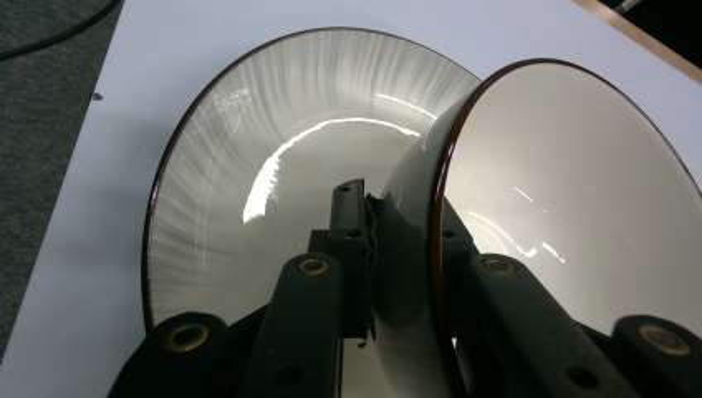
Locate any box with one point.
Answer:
Box not visible.
